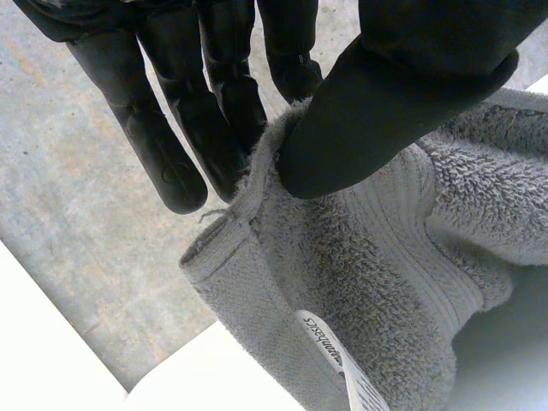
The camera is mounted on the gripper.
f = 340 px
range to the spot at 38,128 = 608 millimetres
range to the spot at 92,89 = 622 millimetres
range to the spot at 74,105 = 617 millimetres
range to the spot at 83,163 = 624 millimetres
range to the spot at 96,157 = 628 millimetres
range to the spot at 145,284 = 657 millimetres
